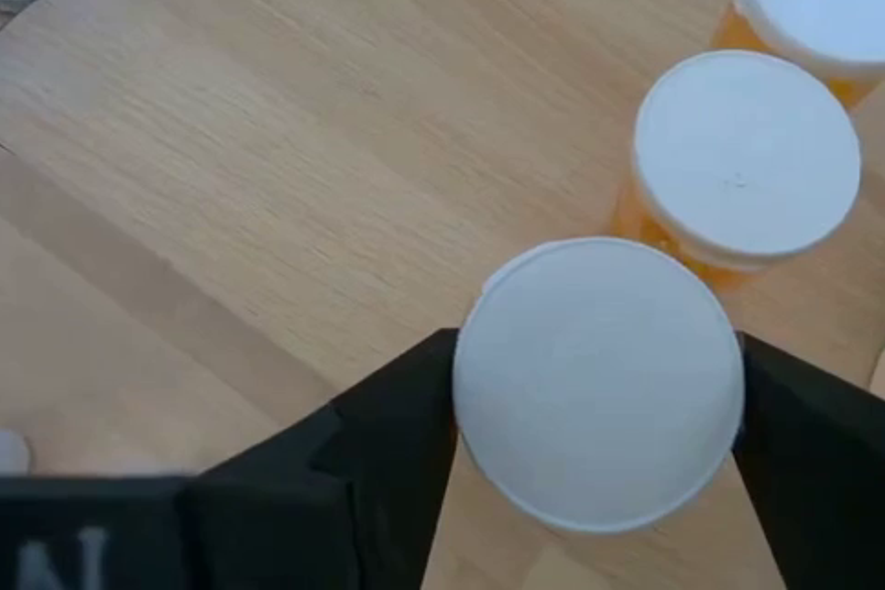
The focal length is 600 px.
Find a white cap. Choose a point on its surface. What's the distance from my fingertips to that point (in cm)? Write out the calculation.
Where the fingertips would meet: at (592, 365), depth ≈ 10.9 cm
White cap: at (596, 380), depth ≈ 8.9 cm
Forward = object depth - fingertip depth = 8.9 - 10.9 = -2.0 cm
Right of the fingertips ≈ -0.1 cm
Down from the fingertips ≈ -0.1 cm
Straight-line distance = √(forward² + right² + down²) = √((-2.0)² + (-0.1)² + (-0.1)²) = 2.0 cm
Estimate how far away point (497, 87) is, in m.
0.194
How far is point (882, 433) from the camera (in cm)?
6.8
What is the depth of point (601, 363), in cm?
9.0
